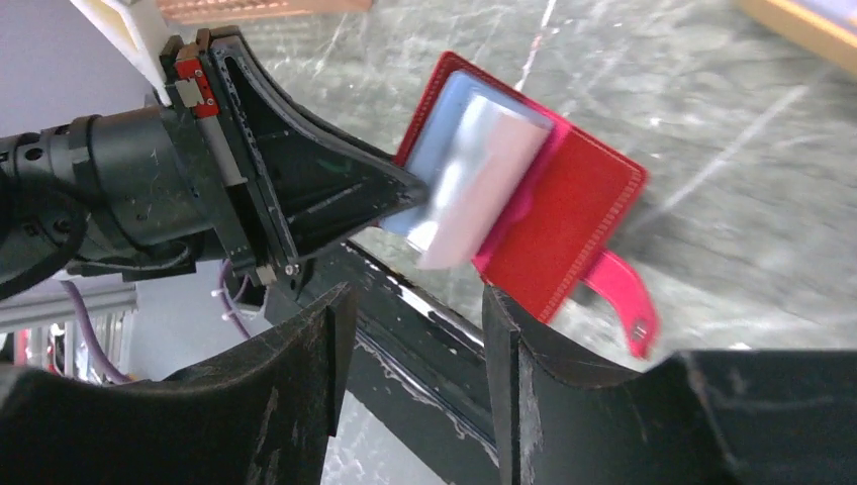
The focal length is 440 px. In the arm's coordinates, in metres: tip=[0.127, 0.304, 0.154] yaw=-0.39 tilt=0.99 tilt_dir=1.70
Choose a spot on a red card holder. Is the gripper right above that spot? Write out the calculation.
Red card holder: pixel (543, 253)
Going straight down, the gripper lands at: (543, 267)
Gap right in the picture ≈ -0.001 m
Gap up in the picture ≈ 0.007 m
Picture right, in the arm's axes = (cos(yaw), sin(yaw)) = (cos(-0.39), sin(-0.39)) = (0.925, -0.380)
Picture up, in the arm's axes = (-sin(yaw), cos(yaw)) = (0.380, 0.925)
Move = gap right × picture right + gap up × picture up = -0.001 × (0.925, -0.380) + 0.007 × (0.380, 0.925) = (0.002, 0.007) m
Target = tip + move = (0.127, 0.304) + (0.002, 0.007) = (0.129, 0.311) m
Length of the move = √(0.002² + 0.007²) = 0.007 m
Lined up (within 0.02 m)? 0.007 < 0.02, so yes
